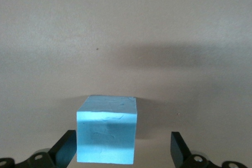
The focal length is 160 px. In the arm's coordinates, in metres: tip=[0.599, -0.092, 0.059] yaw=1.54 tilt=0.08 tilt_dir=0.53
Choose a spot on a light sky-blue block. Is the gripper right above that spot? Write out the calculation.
Light sky-blue block: pixel (107, 130)
Going straight down, the gripper lands at: (123, 139)
Offset right in the image ~ -0.017 m
Offset up in the image ~ 0.010 m
Image right, in the arm's axes = (cos(yaw), sin(yaw)) = (cos(1.54), sin(1.54)) = (0.031, 1.000)
Image up, in the arm's axes = (-sin(yaw), cos(yaw)) = (-1.000, 0.031)
Move = offset right * image right + offset up * image up = -0.017 * (0.031, 1.000) + 0.010 * (-1.000, 0.031) = (-0.011, -0.017) m
Goal = tip + move = (0.599, -0.092) + (-0.011, -0.017) = (0.588, -0.109) m
Length of the move = sqrt((-0.011)**2 + (-0.017)**2) = 0.02025 m
Lined up (within 0.02 m)? 0.02025 >= 0.02, so no
